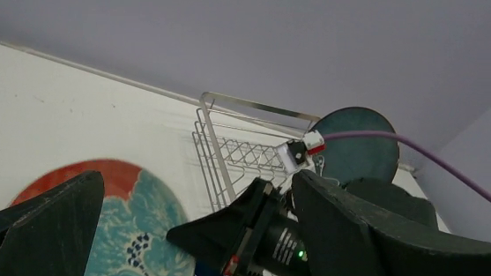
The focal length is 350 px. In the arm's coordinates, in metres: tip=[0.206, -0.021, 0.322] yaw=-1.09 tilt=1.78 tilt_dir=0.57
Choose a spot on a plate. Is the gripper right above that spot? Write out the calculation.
Plate: pixel (139, 275)
Going straight down, the gripper lands: below the image
Error right in the image ≈ 0.022 m
Error up in the image ≈ 0.082 m
Image right, in the arm's axes = (cos(yaw), sin(yaw)) = (cos(-1.09), sin(-1.09)) = (0.462, -0.887)
Image up, in the arm's axes = (-sin(yaw), cos(yaw)) = (0.887, 0.462)
Move = error right · image right + error up · image up = 0.022 · (0.462, -0.887) + 0.082 · (0.887, 0.462) = (0.083, 0.018) m
Goal = tip + move = (0.206, -0.021) + (0.083, 0.018) = (0.289, -0.003) m
Length of the move = √(0.083² + 0.018²) = 0.085 m
Lined up (within 0.02 m)? 0.085 ≥ 0.02, so no
